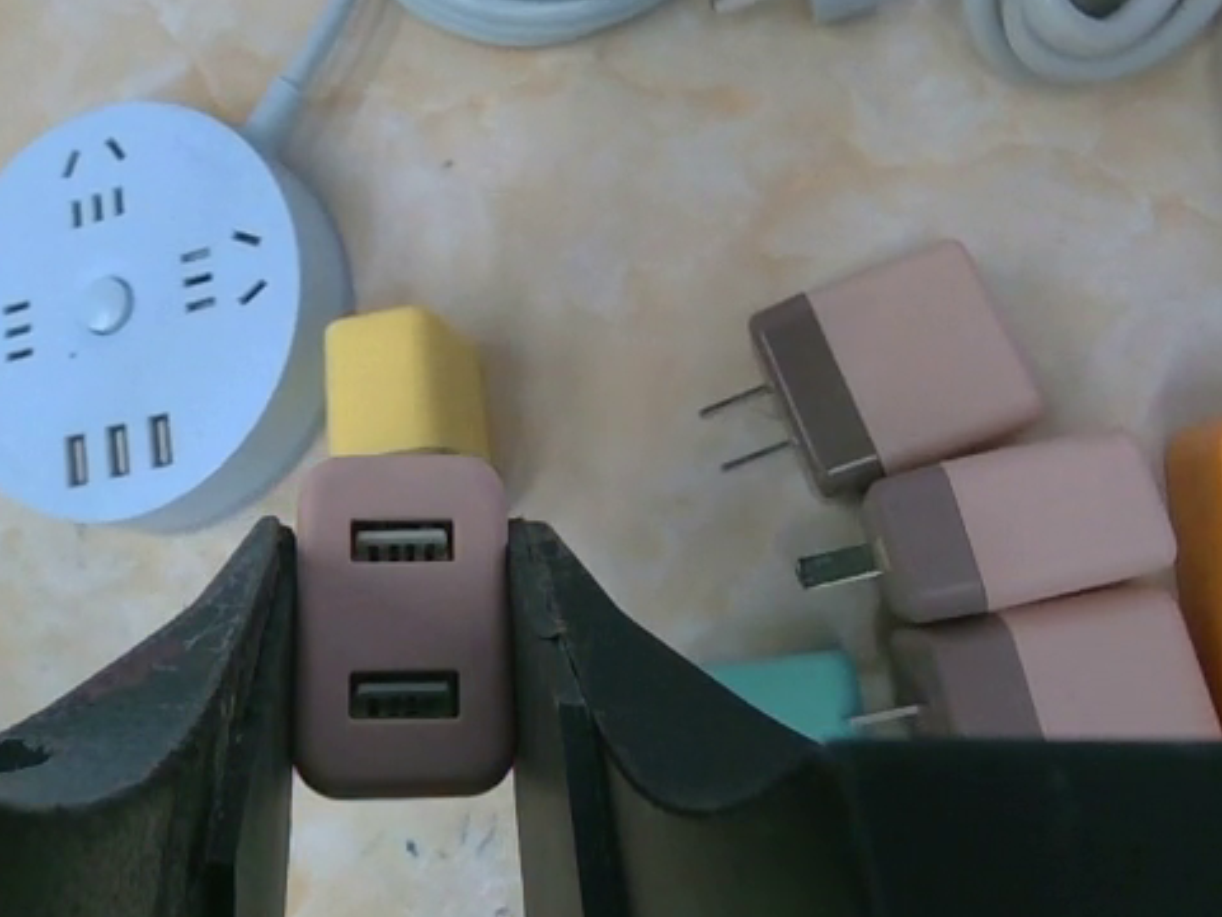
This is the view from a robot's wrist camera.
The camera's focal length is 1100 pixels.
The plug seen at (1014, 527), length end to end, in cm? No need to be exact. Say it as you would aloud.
seven centimetres
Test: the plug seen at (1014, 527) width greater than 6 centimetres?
no
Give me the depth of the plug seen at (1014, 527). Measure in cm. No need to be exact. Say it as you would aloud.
nineteen centimetres
